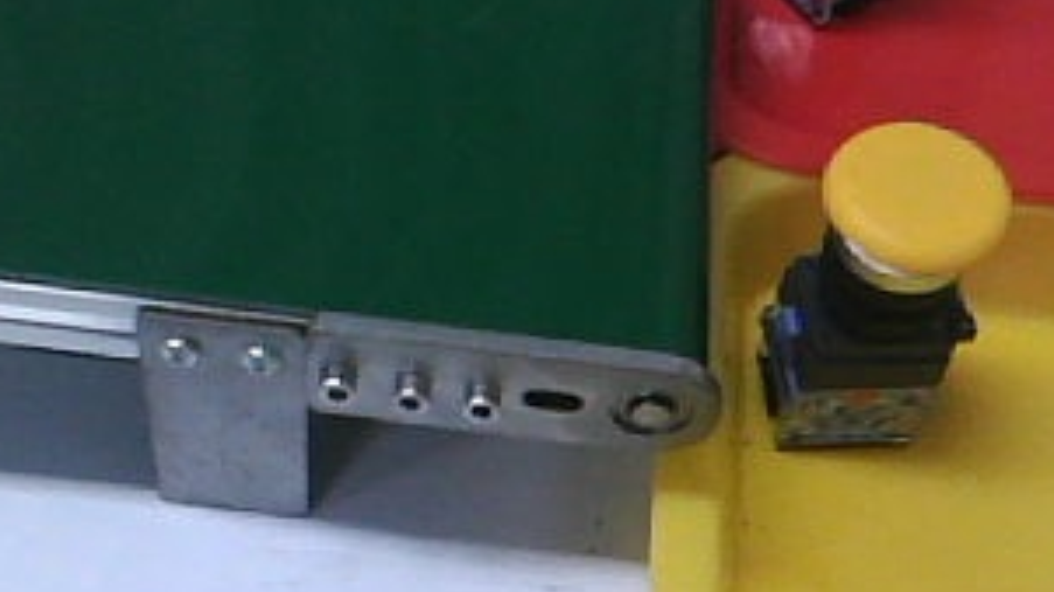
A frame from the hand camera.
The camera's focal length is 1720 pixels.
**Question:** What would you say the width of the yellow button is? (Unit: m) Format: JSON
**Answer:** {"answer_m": 0.037}

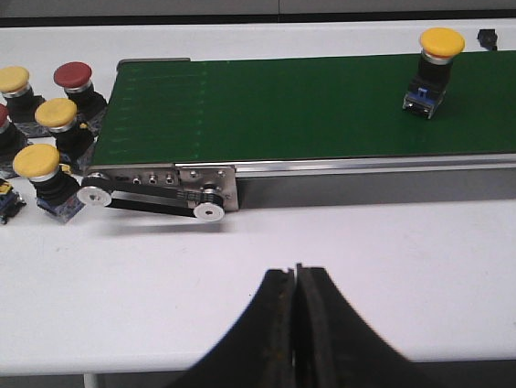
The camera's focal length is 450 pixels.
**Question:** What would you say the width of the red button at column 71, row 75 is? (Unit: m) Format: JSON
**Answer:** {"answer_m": 0.037}

